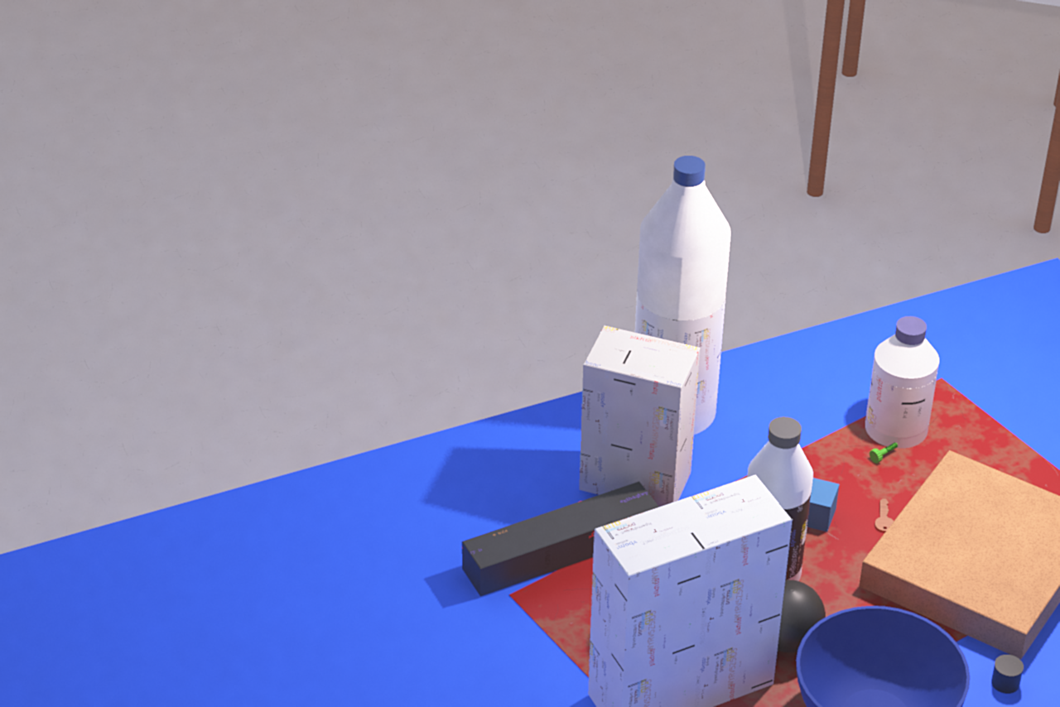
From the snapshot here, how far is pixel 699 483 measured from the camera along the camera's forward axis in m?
2.340

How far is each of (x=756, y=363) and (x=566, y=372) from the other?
1.109m

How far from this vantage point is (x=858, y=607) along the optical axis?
6.955 feet

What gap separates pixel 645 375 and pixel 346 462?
341 millimetres

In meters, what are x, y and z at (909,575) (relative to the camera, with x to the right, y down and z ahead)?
(0.357, 0.209, 2.193)

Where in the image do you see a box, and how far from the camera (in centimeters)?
(689, 600), 200.2 centimeters

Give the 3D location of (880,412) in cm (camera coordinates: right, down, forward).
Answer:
(35.5, 6.0, 236.3)

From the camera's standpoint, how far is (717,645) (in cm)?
205.9

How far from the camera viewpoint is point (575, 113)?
411.8cm

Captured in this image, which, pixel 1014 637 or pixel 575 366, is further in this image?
pixel 575 366

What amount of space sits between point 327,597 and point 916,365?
62.5 cm

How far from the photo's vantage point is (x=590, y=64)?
423.6 centimetres

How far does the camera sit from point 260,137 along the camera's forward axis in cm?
405.1

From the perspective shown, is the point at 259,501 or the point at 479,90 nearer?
the point at 259,501

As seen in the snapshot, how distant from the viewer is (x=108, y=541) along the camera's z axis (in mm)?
2268

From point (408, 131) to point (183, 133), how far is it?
0.391 m

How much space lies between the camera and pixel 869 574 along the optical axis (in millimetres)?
2212

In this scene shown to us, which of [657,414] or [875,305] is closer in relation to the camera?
[657,414]
